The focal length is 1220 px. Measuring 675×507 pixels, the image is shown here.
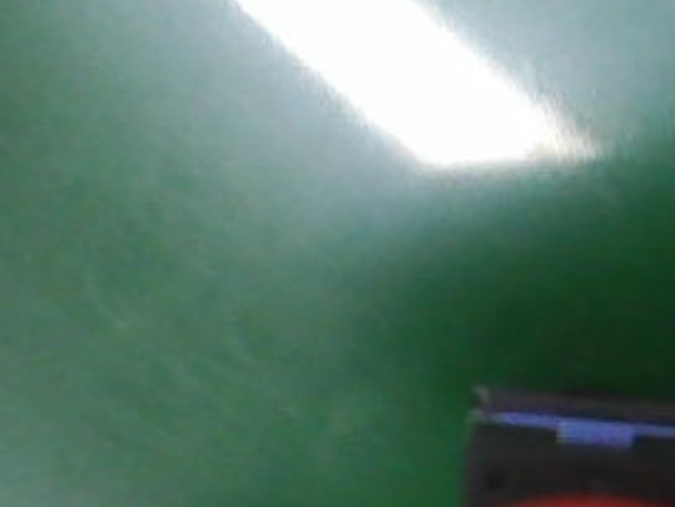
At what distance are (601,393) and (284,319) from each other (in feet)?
0.14

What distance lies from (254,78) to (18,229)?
1.50 inches

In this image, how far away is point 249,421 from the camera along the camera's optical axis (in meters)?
0.17

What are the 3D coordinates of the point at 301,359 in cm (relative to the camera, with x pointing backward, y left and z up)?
(-16.5, 0.5, -1.4)

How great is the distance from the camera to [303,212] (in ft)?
0.54

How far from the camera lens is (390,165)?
0.532 feet

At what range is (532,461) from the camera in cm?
13.7

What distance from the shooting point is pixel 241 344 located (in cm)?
16.7

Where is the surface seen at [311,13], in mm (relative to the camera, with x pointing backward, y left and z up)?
(-164, 3, 31)

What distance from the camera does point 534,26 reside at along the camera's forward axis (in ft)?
0.52

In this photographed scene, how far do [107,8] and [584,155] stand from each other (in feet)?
0.21

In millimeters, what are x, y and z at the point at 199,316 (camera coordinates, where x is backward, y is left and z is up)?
(-168, 18, -9)

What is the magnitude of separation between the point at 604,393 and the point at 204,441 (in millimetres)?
54

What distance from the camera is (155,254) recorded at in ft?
0.55

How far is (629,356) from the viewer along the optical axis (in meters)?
0.16

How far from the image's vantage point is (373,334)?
6.42 inches

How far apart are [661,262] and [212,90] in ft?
0.21
